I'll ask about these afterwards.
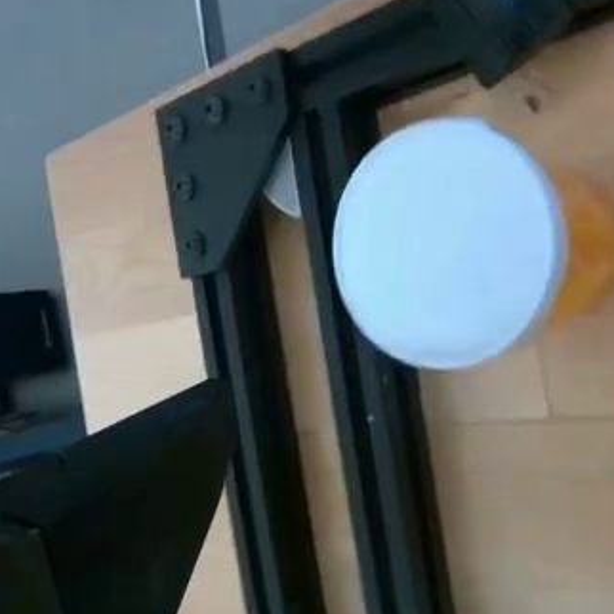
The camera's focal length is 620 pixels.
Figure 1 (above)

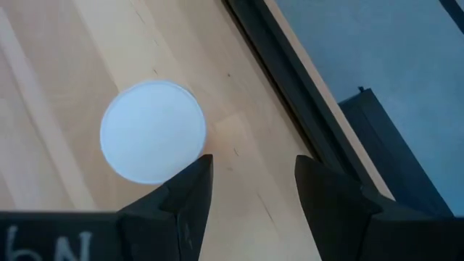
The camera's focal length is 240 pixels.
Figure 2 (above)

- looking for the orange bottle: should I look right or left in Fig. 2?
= left
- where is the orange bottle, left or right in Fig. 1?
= right
